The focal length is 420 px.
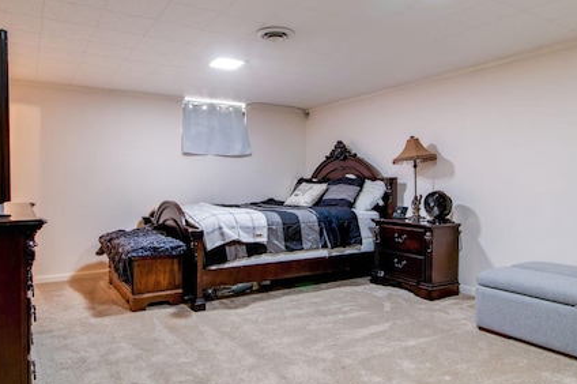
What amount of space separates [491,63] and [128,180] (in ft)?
13.9

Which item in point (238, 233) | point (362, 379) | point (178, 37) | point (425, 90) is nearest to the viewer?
point (362, 379)

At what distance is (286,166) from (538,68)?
3597 mm

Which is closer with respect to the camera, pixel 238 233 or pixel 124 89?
pixel 238 233

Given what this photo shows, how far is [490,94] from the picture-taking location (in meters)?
4.20

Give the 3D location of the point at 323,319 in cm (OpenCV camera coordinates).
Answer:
(28, 105, 349)

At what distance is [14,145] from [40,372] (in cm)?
305

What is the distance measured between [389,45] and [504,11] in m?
0.90

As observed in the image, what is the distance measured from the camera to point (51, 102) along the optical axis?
4712mm

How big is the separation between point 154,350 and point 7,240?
1.52 m

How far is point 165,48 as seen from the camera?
3.53 metres

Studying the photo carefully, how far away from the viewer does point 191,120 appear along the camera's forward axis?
5649 millimetres

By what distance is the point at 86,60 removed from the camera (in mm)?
3808

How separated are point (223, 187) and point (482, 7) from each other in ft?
13.1

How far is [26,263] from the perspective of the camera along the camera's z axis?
1.63 meters

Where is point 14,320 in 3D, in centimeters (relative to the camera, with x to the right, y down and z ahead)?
(-108, 51, 159)

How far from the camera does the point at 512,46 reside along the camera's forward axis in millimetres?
3675

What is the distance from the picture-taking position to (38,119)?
4636mm

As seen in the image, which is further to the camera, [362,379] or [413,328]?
[413,328]

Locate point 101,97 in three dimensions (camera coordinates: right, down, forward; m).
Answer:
(-2.31, -1.16, 5.02)

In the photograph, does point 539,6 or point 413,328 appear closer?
point 539,6

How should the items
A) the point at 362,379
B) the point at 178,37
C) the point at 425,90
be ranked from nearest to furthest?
the point at 362,379
the point at 178,37
the point at 425,90

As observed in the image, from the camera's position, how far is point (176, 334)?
3096 millimetres
